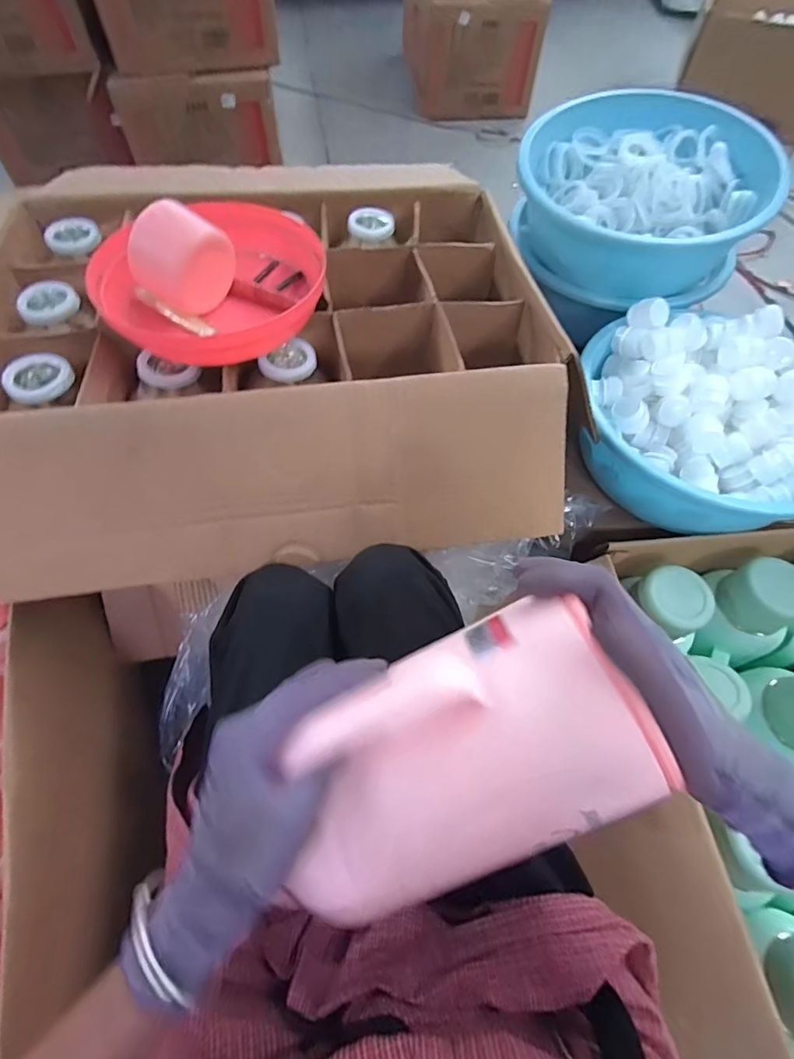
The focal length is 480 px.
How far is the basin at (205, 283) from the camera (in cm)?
51.7
